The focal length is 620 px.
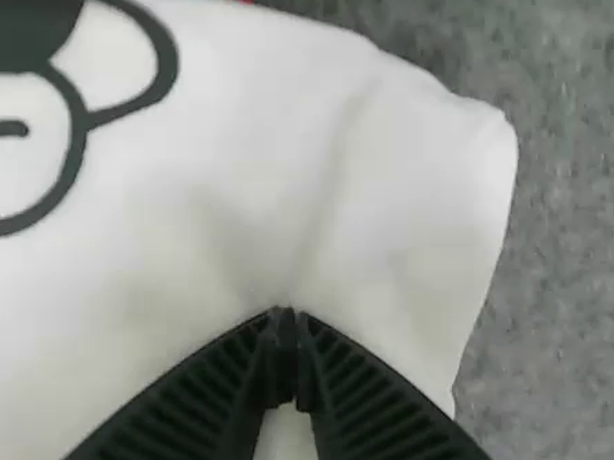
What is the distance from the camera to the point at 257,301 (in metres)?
0.13

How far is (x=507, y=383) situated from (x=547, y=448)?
0.02 m

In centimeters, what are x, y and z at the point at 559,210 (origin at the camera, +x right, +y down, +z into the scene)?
(7.2, -0.5, 17.4)

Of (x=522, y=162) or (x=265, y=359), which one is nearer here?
(x=265, y=359)

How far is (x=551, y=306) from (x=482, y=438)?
0.137 feet

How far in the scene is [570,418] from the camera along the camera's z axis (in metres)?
0.18

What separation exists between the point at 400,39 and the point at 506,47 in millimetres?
32

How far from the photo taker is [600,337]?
0.590 ft

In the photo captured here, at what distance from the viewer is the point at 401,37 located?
0.521 ft

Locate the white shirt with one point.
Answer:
(157, 212)

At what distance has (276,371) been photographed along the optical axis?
0.12 meters

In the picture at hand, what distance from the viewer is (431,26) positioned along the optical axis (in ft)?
0.53

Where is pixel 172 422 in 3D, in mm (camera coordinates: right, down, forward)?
(-21, 30, 97)

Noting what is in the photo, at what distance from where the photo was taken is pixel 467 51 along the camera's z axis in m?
0.16

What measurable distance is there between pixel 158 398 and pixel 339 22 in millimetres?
100

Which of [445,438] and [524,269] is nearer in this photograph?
[445,438]

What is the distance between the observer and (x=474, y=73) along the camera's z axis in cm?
16.5
